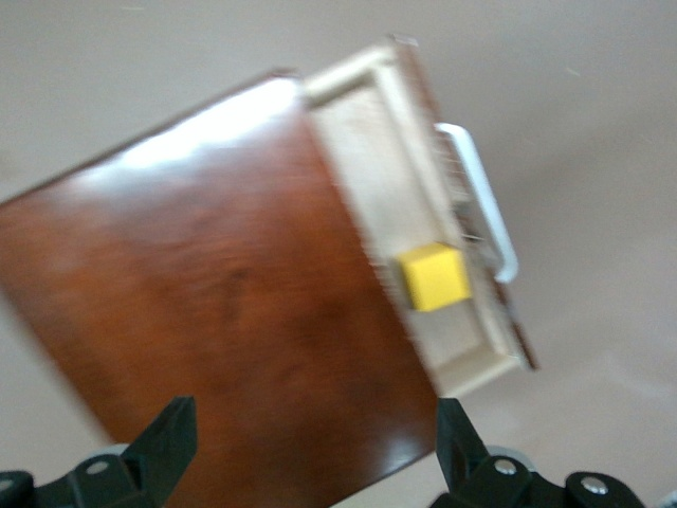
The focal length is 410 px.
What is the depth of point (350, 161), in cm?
51.1
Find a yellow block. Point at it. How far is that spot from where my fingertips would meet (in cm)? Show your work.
Where the fingertips would meet: at (316, 413), depth: about 16.4 cm
Yellow block: at (434, 269), depth: about 51.3 cm
Ahead = object depth - fingertip depth = 51.3 - 16.4 = 34.9 cm
Right of the fingertips: about 12.6 cm
Down from the fingertips: about -4.9 cm
Total distance = sqrt(ahead^2 + right^2 + down^2) = sqrt(34.9^2 + 12.6^2 + (-4.9)^2) = 37.4 cm
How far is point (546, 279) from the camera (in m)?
0.59
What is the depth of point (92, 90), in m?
0.45
